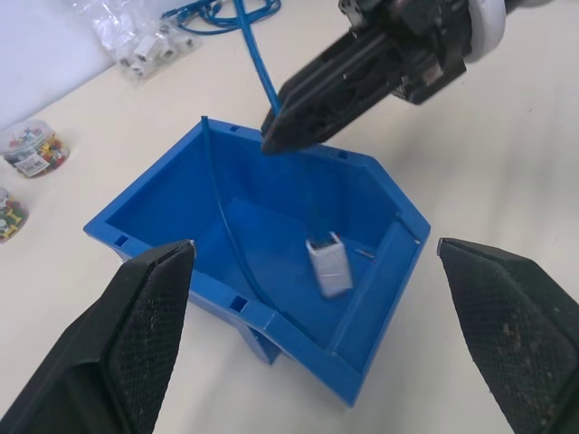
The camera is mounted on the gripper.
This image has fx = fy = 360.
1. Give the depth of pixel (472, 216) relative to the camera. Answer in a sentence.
The distance from the camera to pixel (472, 216) is 10.3 inches.
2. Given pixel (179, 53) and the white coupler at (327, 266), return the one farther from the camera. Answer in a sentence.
Depth comparison of pixel (179, 53) and the white coupler at (327, 266): the farther is pixel (179, 53).
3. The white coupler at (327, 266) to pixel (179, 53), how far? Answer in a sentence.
The real-world distance between the white coupler at (327, 266) and pixel (179, 53) is approximately 18.5 inches.
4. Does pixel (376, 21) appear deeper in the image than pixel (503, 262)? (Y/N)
Y.
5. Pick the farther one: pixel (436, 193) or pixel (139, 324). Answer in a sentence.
Measured from the camera, the farther of pixel (436, 193) and pixel (139, 324) is pixel (436, 193).
